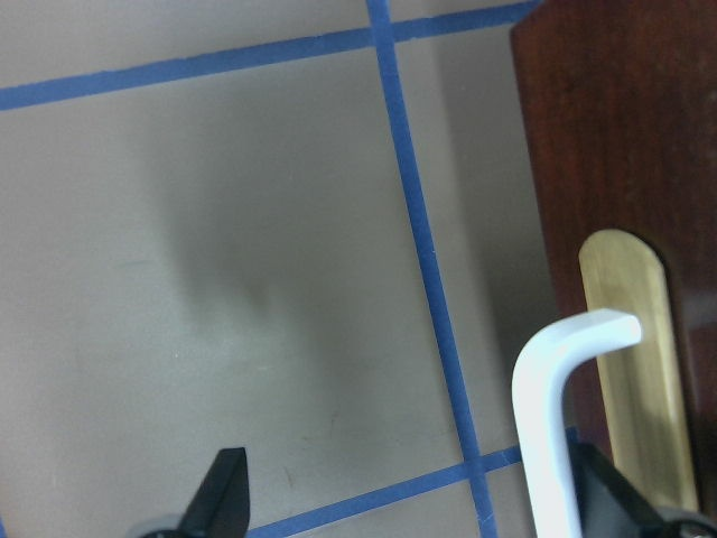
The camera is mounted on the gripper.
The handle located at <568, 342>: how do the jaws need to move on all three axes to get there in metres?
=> Right: 0.044 metres, then up: 0.040 metres, then back: 0.014 metres
